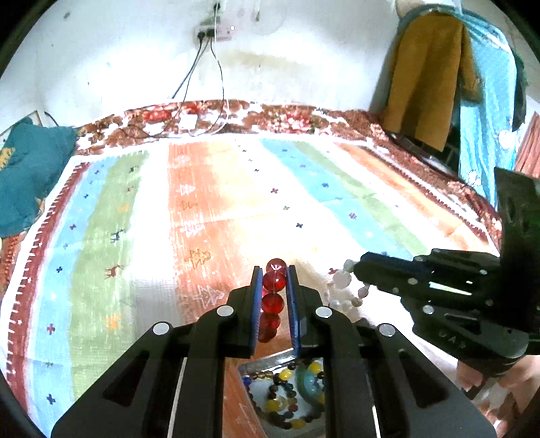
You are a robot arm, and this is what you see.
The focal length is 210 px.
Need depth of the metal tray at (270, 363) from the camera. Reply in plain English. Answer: About 16.5 cm from the camera.
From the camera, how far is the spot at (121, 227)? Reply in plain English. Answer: Depth: 30.6 cm.
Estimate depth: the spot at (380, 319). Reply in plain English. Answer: I'd say 24.8 cm.
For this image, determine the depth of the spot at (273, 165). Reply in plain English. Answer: Somewhere near 57.3 cm.
